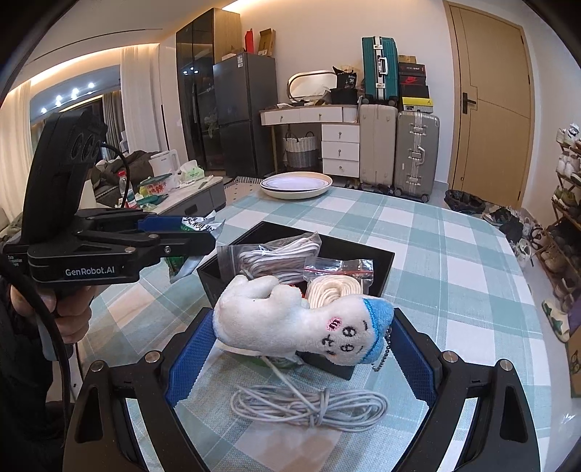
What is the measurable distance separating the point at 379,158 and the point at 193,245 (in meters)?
1.837

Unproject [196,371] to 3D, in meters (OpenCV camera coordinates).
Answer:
(-0.046, 0.053, 0.080)

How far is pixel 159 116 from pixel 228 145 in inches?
65.32

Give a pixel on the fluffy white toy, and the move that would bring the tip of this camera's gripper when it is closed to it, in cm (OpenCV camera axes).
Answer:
(287, 320), offset (-0.7, -0.6, -3.2)

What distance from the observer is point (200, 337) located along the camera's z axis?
0.296 feet

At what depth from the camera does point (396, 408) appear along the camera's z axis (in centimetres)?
15.2

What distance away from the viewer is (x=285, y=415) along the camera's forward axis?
134mm

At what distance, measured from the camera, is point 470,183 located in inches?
67.20

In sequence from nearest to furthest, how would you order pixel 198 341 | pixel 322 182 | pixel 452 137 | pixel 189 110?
pixel 198 341 → pixel 322 182 → pixel 452 137 → pixel 189 110

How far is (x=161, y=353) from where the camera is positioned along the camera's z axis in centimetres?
6.9

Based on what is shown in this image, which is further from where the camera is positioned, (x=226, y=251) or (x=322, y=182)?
(x=322, y=182)

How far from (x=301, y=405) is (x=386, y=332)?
0.095m

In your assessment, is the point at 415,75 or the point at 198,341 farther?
the point at 415,75

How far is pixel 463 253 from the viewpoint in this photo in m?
0.334

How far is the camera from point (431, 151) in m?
1.387

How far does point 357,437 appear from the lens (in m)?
0.135

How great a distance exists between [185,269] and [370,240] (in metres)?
0.315

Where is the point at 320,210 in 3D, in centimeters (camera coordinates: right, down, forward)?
(4.4, -9.4, 49.7)
